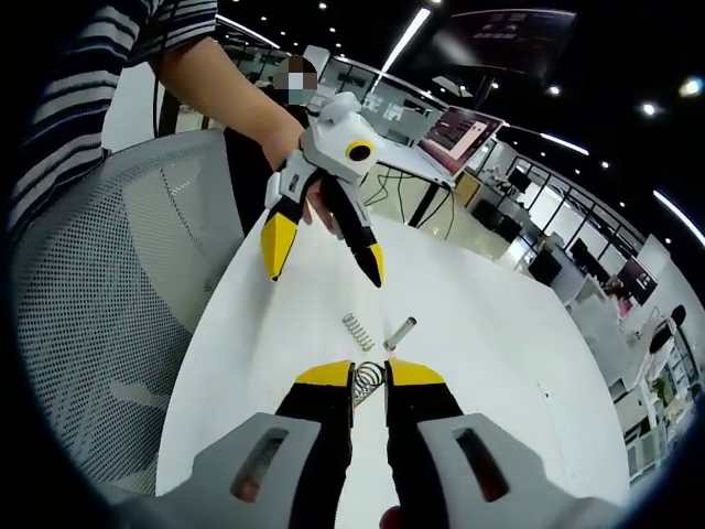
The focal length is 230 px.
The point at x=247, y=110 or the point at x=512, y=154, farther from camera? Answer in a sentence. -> The point at x=512, y=154 is the more distant one.
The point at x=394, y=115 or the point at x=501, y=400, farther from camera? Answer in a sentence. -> The point at x=394, y=115 is the more distant one.
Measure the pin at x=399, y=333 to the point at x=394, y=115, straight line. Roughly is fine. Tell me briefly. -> approx 559 cm
